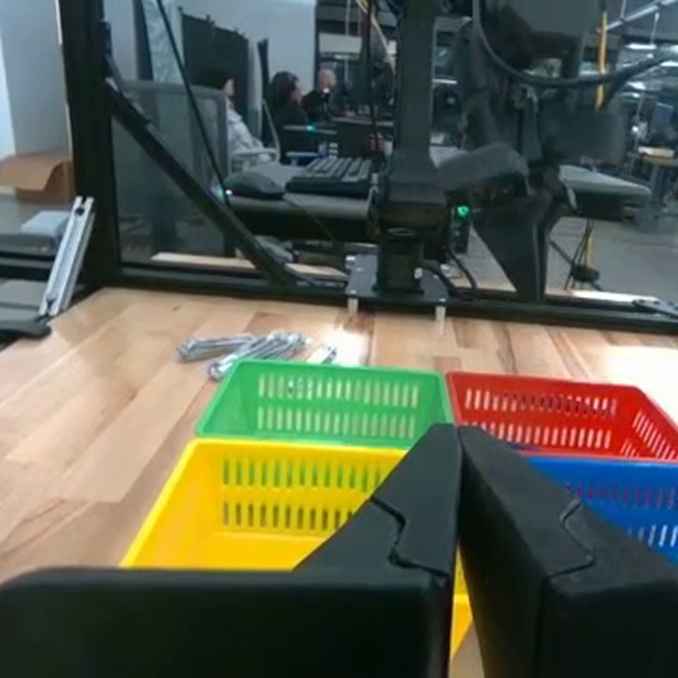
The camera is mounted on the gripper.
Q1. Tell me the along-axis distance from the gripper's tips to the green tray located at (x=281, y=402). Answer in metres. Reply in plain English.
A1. Approximately 0.31 m.

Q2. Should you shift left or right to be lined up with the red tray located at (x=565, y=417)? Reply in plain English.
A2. The answer is right.

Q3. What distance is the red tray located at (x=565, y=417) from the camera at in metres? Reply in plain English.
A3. Depth: 0.46 m.

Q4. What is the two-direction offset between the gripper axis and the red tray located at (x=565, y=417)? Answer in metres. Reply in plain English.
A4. Aligning the claw with the red tray located at (x=565, y=417) in gripper coordinates takes 0.11 m to the right and 0.16 m down.

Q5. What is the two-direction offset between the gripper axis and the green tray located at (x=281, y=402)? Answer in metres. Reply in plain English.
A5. It's 0.10 m to the left and 0.14 m down.

